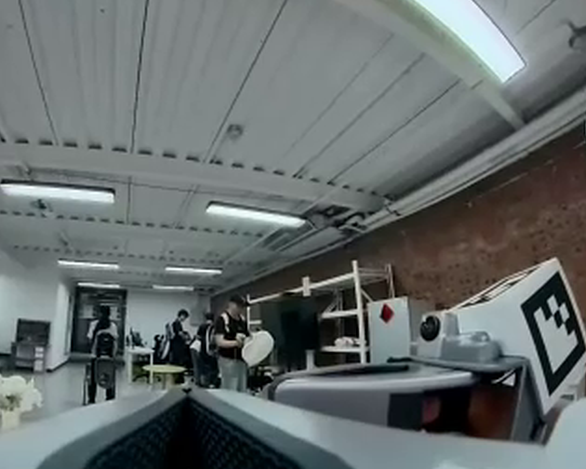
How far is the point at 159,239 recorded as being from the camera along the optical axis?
4.578m

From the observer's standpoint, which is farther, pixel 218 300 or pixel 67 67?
pixel 218 300

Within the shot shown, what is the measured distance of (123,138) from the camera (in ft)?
7.180

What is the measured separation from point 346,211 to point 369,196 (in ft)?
1.251

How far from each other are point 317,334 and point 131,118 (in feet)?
11.115

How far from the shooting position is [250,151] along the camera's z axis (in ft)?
9.181

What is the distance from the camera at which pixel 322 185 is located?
3.595 meters

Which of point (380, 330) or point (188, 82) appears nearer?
point (188, 82)

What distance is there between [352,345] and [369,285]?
3.145 feet

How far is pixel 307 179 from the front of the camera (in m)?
3.489

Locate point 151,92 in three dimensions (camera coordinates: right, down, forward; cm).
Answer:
(-98.6, -111.2, 181.8)

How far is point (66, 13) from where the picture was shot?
103.7 centimetres

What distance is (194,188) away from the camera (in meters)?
3.306

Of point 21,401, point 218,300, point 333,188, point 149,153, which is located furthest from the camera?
point 218,300

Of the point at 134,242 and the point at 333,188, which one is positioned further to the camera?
the point at 134,242

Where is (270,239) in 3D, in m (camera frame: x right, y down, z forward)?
(-0.384, 0.080, 5.038)

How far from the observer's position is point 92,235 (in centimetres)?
412.2

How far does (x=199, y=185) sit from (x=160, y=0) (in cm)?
221.0

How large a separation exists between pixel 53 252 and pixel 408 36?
6346 mm

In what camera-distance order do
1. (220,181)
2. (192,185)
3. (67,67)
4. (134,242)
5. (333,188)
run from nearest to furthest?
(67,67), (220,181), (192,185), (333,188), (134,242)

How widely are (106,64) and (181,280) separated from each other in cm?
458.1

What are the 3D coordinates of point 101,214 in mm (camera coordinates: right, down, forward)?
(-2835, -347, 3554)

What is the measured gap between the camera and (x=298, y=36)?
168.5cm
